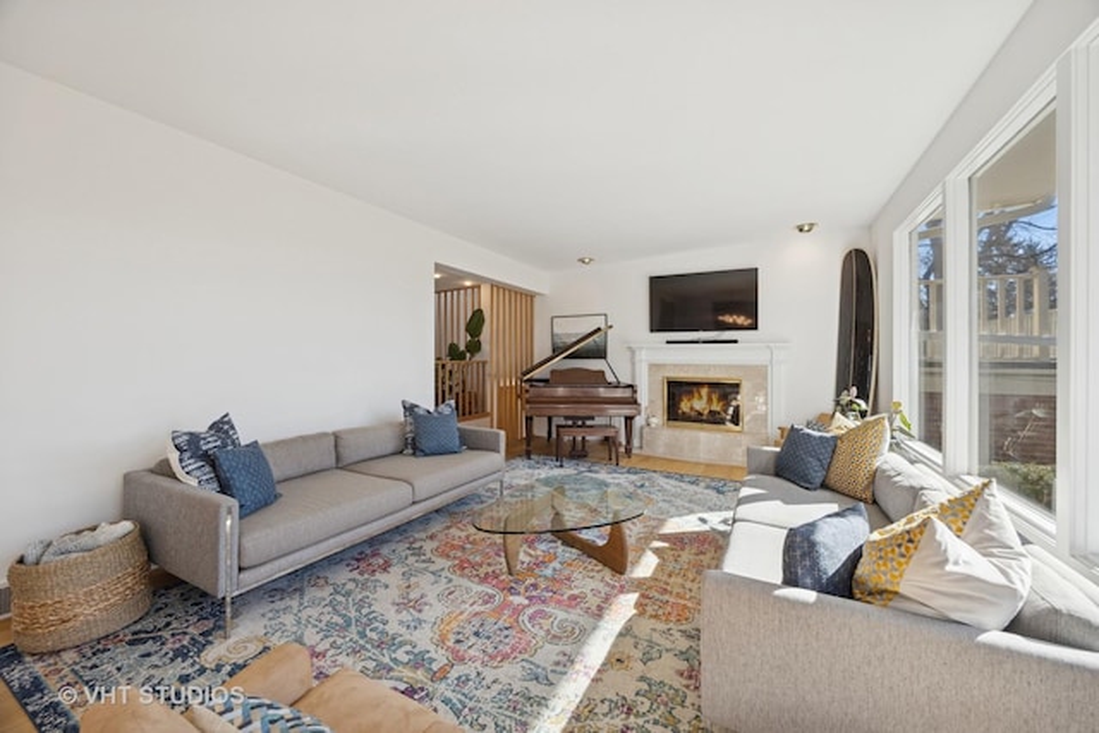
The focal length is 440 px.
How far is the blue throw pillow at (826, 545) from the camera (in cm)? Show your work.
Edge pixels: (849, 506), (849, 598)
Actual size ≈ 27.6 cm
Size in pixels = 598 - 506 = 92 px
Depth = focal length · actual size / size in pixels = 440 · 27.6 / 92 = 132.0 cm
